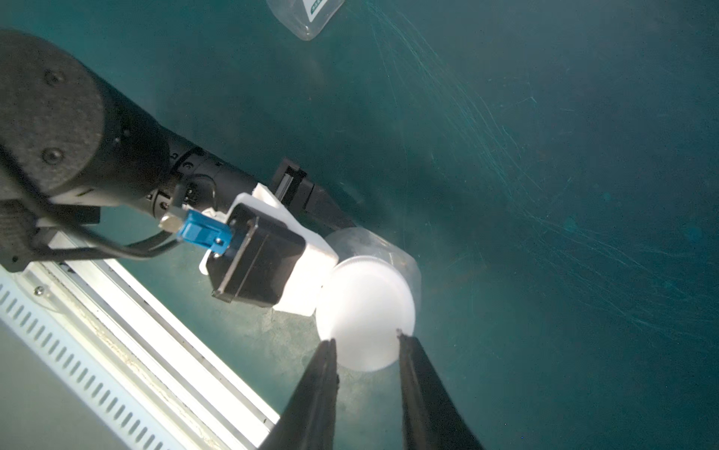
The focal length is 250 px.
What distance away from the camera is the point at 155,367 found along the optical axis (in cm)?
27.1

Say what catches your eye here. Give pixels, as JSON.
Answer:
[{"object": "white bottle cap", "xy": [366, 311]}]

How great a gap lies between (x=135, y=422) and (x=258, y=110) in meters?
0.339

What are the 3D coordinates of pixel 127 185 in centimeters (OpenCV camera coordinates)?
(-13.2, -1.4, 14.3)

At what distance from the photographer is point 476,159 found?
0.266 m

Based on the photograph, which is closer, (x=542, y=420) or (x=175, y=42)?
(x=542, y=420)

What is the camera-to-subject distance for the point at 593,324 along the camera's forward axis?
10.09 inches

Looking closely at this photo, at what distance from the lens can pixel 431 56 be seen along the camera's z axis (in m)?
0.271

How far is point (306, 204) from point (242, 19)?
22.6 centimetres

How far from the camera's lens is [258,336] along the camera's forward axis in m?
0.269

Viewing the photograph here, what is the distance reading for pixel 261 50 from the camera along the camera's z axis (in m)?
0.278

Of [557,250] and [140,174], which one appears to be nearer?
[140,174]

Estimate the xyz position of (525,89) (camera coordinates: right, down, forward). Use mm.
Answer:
(176, -119, 266)

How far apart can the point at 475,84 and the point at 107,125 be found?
0.975 ft

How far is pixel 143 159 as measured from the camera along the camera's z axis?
14.7 centimetres

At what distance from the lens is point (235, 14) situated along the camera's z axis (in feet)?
0.922

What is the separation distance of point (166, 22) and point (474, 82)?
1.144 feet

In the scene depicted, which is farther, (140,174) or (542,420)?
(542,420)
